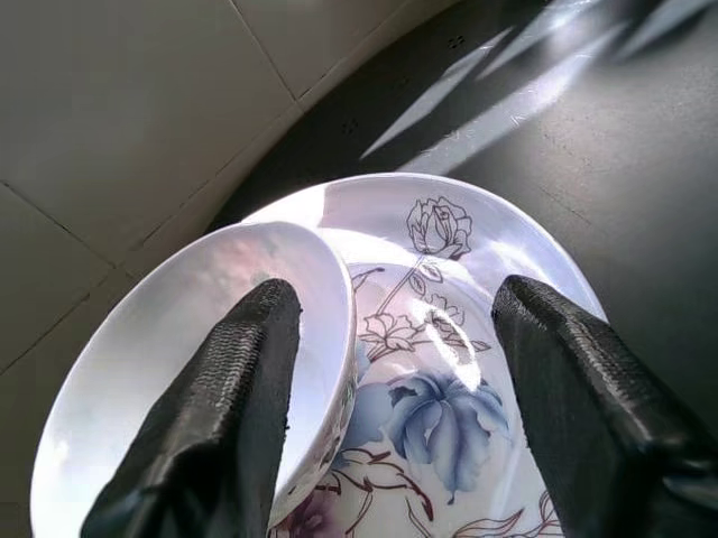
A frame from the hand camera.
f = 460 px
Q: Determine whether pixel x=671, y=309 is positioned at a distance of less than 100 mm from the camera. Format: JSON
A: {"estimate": false}
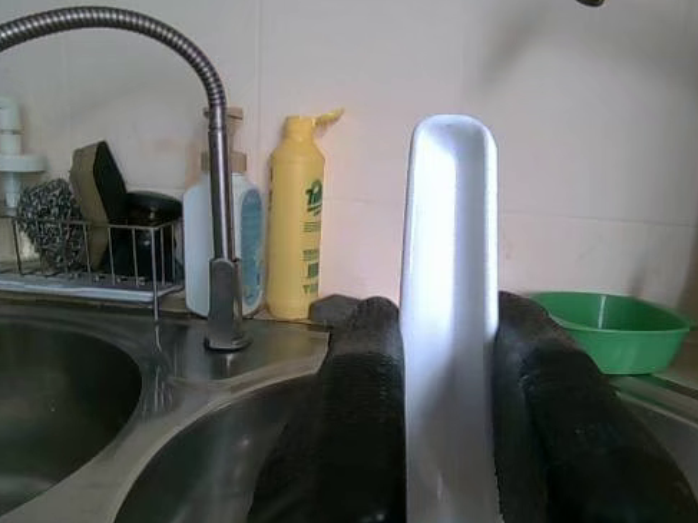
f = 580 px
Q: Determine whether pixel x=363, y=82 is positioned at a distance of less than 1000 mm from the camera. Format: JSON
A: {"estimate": true}
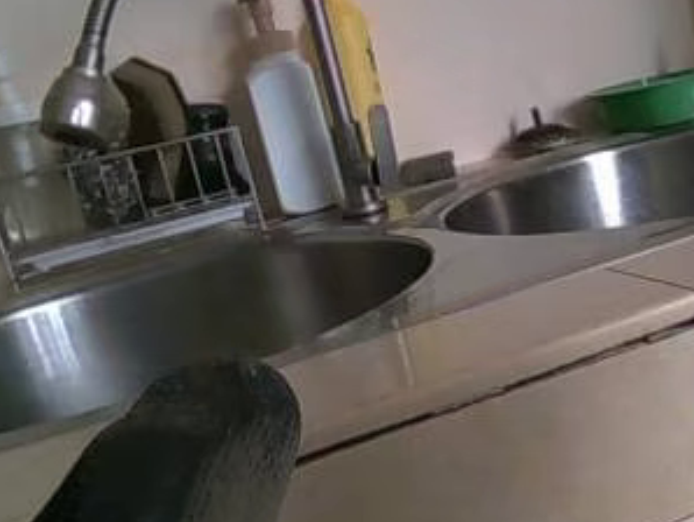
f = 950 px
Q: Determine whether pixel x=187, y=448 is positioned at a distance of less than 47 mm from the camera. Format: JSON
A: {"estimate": false}
